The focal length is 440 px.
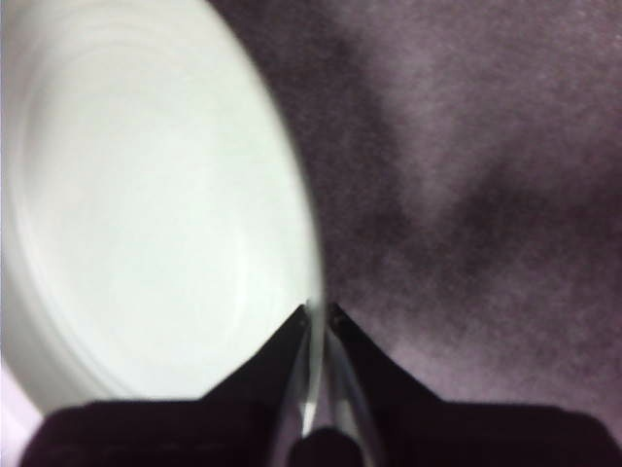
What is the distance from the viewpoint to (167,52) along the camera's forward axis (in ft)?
0.446

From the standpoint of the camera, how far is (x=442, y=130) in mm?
108

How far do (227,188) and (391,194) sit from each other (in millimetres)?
53

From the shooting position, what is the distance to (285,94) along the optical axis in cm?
12.6

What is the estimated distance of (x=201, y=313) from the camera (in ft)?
0.514

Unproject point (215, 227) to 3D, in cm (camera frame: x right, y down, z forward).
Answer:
(-3.4, -0.2, 14.5)

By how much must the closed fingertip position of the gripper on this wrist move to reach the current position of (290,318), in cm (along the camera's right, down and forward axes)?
(-0.8, -0.3, -1.7)

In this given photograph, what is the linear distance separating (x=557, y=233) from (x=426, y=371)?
53mm

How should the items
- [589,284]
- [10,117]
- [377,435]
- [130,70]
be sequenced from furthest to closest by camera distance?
[10,117] → [130,70] → [589,284] → [377,435]

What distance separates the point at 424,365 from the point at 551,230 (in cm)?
5.2

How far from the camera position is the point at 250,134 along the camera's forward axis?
132 millimetres

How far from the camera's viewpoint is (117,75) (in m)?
0.145

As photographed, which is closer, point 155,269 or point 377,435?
point 377,435

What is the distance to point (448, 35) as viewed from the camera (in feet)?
0.335

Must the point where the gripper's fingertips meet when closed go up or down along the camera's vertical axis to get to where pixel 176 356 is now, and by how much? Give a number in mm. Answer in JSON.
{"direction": "down", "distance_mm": 22}

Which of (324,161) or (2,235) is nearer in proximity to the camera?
(324,161)

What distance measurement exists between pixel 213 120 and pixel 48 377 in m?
0.152

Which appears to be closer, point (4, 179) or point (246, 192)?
point (246, 192)

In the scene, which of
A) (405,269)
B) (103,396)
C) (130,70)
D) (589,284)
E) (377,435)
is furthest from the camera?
(103,396)

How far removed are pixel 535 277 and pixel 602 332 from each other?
19 mm

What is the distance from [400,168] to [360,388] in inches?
2.27

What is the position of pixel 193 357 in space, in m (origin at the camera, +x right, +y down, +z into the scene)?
(-0.046, 0.047, 0.163)

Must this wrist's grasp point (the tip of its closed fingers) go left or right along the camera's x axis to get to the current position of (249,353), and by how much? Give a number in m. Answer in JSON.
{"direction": "left", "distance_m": 0.024}

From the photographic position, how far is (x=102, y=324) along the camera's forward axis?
18.4 centimetres

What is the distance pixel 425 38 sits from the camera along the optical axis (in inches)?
4.12

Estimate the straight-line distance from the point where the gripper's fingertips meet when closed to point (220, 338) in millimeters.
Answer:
43

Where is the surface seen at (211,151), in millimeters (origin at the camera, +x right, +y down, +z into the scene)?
(-34, -26, 138)
